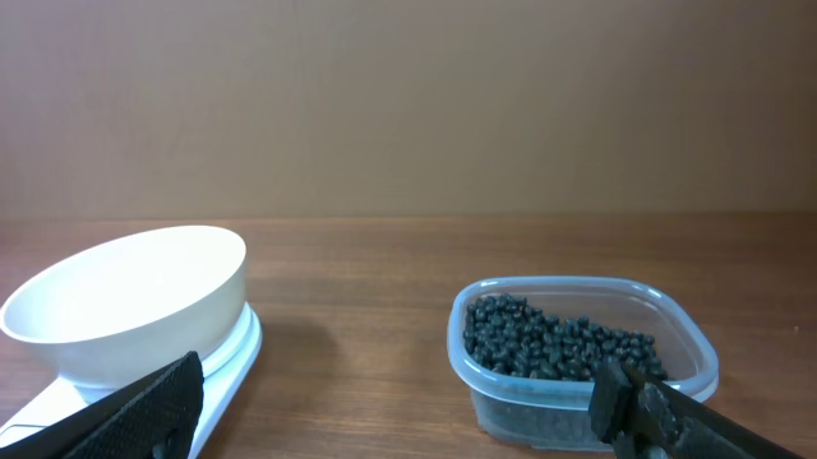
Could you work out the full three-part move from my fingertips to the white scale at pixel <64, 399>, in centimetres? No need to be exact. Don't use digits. Left by twenty-six centimetres, down by eighteen centimetres and forward by sixteen centimetres.
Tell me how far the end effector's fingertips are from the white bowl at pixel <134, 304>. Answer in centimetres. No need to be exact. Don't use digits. Thirty-eight centimetres.
